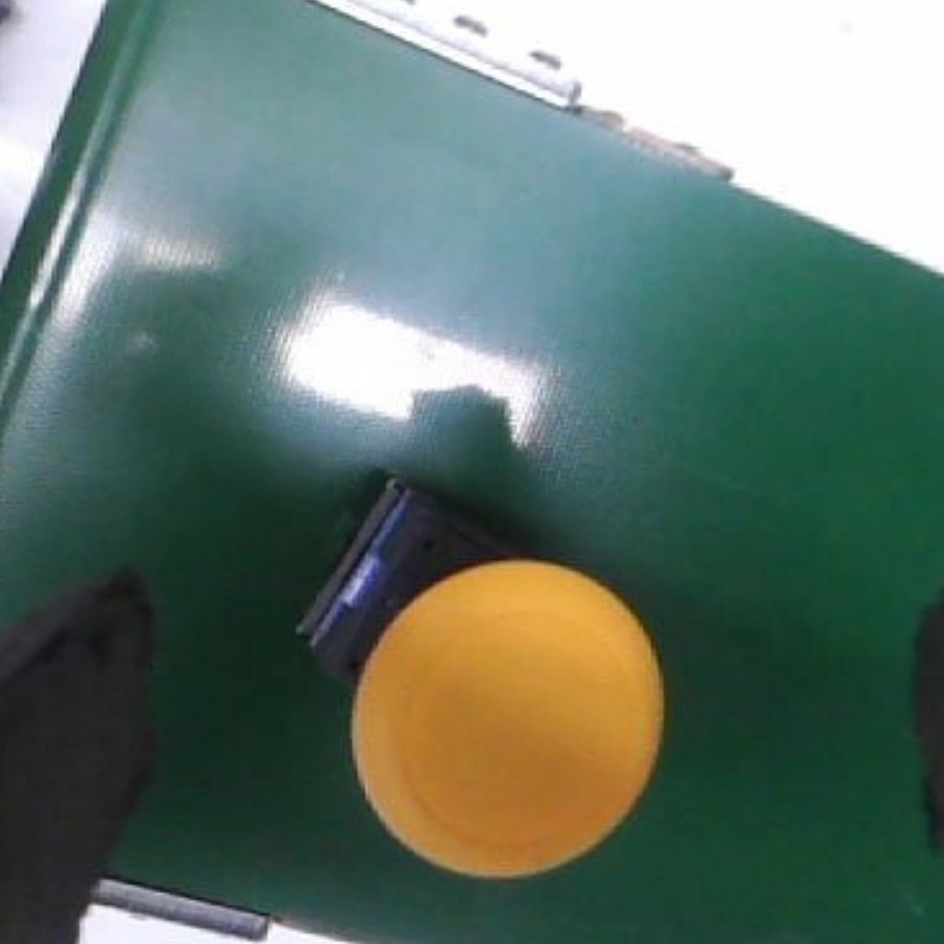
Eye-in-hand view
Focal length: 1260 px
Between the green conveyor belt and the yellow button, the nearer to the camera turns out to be the yellow button.
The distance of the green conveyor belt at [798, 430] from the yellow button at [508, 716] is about 10.0 centimetres.
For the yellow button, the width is 3.9 centimetres.
